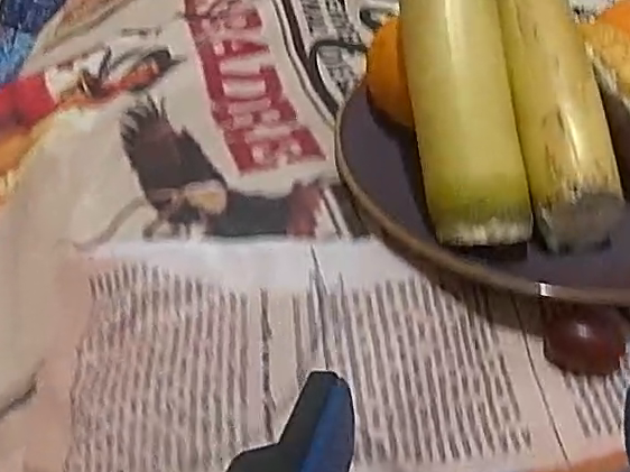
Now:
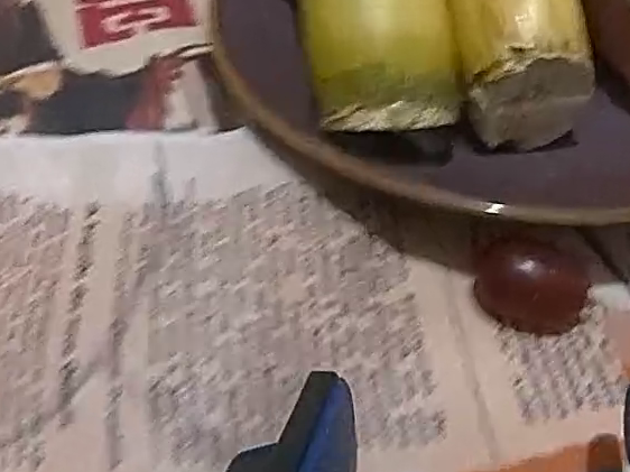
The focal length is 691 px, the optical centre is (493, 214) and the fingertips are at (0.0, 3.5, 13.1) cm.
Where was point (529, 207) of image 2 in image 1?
[581, 291]
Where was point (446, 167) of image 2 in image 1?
[524, 264]
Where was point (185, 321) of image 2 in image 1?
[352, 370]
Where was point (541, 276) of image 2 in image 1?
[591, 338]
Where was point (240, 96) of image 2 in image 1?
[373, 215]
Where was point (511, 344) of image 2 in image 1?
[572, 384]
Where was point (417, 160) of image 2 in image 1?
[503, 260]
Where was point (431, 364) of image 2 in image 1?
[518, 399]
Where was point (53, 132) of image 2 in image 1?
[227, 238]
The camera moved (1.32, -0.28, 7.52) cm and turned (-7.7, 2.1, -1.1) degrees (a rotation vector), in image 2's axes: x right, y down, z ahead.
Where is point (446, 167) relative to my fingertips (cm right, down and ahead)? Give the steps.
Same point in image 1: (524, 264)
Lens distortion: small
Without the rotation = (524, 264) rotated by (7.7, -2.1, 1.1) degrees = (499, 171)
Disparity in x = 499 - 446 = 53 px
Pixels from centre = 499 - 493 = 6 px
Depth = (focal length * move right - pixels from centre * move ahead) / disparity = (691 * 1.32 - 6 * 7.52) / 53 = (912.12 - 45.12) / 53 = 867 / 53 = 16.4 cm
Right of the camera = (x - centre x) * depth / focal length = (446 - 493) * 16.4 / 691 = -1.1 cm
Down from the camera = (y - centre y) * depth / focal length = (167 - 214) * 16.4 / 691 = -1.1 cm
Offset = (right, down, depth) - fingertips = (-1.1, -1.1, 16.4) - (0.0, 3.5, 13.1) = (-1.1, -4.6, 3.3) cm
Between the fingers? no
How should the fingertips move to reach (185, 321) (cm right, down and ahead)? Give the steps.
Same point in image 1: (352, 370)
Lens distortion: too large to triangulate
Depth ~ 13.9 cm
Right of the camera ~ -6.7 cm
Down from the camera ~ 2.3 cm
Offset = (right, down, depth) - fingertips = (-6.7, 2.3, 13.9) - (0.0, 3.5, 13.1) = (-6.7, -1.2, 0.8) cm
Between the fingers? no
